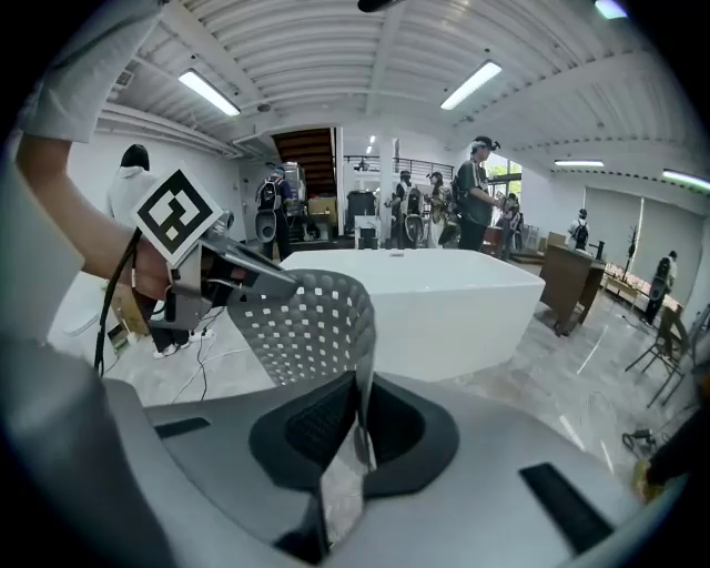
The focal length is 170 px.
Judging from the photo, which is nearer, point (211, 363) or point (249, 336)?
point (249, 336)

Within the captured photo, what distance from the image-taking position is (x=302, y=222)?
9.177ft

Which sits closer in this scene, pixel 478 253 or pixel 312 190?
pixel 478 253

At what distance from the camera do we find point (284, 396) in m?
0.069

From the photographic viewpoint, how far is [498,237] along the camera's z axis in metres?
3.055

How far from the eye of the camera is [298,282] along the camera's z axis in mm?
186

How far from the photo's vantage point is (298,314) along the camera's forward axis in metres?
0.192

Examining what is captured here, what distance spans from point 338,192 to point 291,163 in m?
1.143

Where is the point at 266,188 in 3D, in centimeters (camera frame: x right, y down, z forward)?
(-128.8, -141.2, 200.5)

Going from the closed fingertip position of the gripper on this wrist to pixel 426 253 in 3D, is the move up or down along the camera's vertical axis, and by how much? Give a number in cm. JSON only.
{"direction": "up", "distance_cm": 29.4}

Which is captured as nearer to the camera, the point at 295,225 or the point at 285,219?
the point at 285,219

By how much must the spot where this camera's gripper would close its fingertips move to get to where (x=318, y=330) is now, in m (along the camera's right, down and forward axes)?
(-0.040, -0.001, 0.091)

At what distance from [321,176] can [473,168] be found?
3479 mm

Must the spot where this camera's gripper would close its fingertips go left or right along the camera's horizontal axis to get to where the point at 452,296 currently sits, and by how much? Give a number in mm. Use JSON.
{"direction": "right", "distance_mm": 358}

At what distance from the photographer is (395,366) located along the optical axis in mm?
715

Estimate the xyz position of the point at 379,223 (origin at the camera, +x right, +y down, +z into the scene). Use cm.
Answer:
(38.7, -110.0, 276.5)

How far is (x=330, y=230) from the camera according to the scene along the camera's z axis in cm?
321.9

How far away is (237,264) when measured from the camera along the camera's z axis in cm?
14.5

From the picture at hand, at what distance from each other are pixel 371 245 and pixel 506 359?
2533mm

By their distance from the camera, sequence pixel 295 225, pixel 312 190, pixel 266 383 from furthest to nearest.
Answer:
pixel 312 190, pixel 295 225, pixel 266 383

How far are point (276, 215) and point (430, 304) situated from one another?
2.476m

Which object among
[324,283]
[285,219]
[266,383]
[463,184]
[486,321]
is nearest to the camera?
[324,283]

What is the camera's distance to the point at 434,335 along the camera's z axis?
0.650 metres

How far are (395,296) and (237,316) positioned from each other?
463 mm

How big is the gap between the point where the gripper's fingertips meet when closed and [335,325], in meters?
0.085

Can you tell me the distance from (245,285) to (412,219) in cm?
279.5

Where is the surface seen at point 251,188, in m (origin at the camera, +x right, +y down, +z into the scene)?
(-2.992, -2.801, 3.847)
